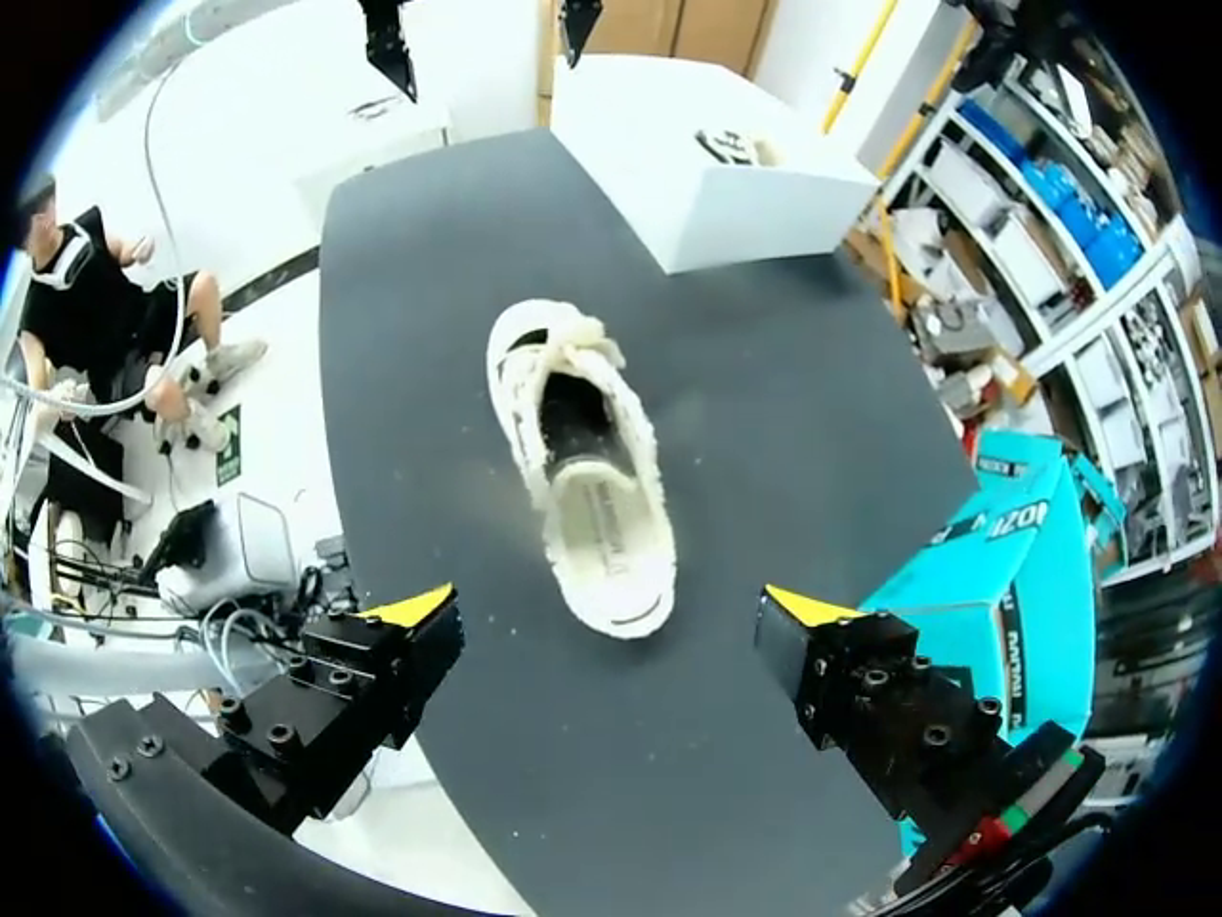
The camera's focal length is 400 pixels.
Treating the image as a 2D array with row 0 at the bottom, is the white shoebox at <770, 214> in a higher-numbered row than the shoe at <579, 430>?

yes

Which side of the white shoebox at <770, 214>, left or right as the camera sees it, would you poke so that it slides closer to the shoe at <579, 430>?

right

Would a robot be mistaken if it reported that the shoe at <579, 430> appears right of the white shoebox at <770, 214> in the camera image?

yes

